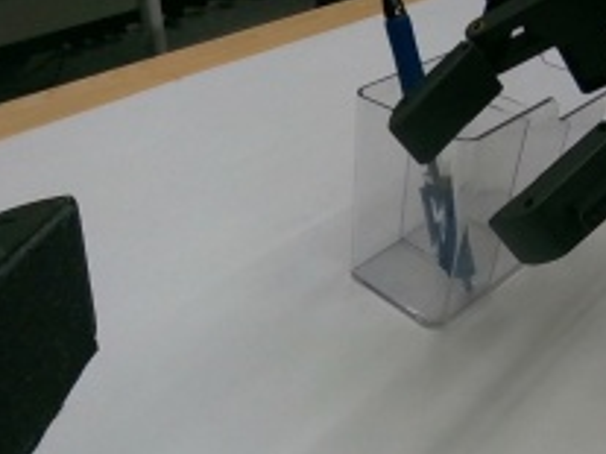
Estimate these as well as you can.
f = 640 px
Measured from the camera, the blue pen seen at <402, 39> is 27.6 centimeters away.
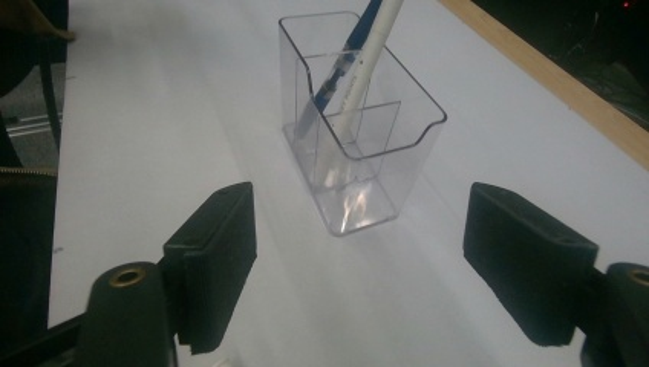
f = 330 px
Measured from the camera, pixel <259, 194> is 26.4 centimeters away.
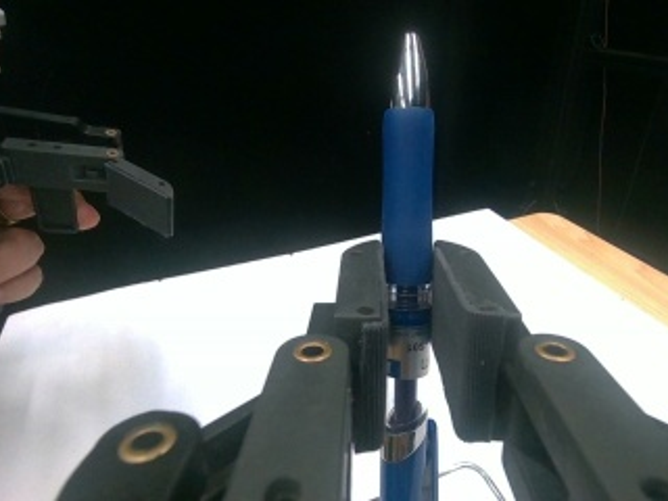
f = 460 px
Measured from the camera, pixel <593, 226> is 134.6 centimeters away.
